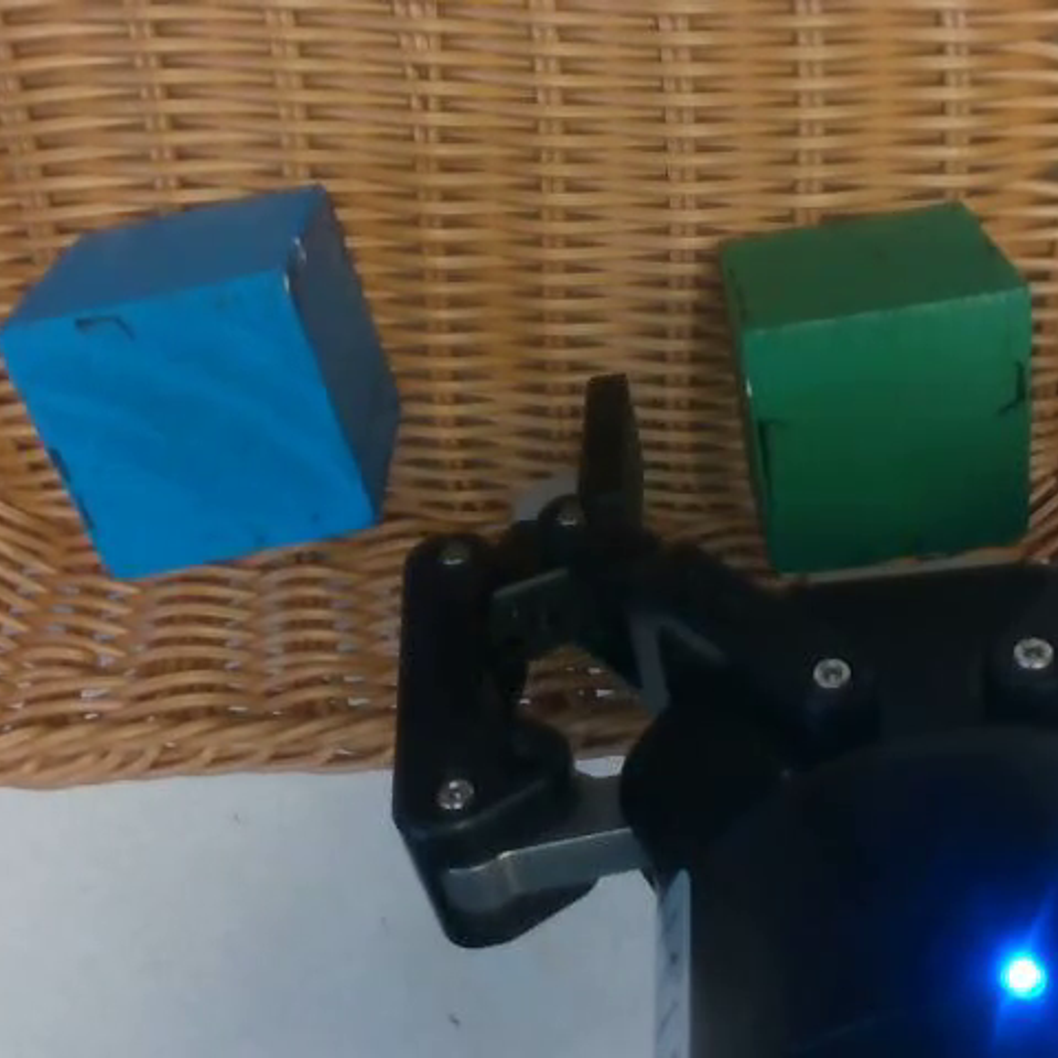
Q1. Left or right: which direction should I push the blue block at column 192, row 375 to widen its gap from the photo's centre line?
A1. Left

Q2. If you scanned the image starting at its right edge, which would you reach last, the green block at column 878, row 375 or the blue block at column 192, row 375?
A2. The blue block

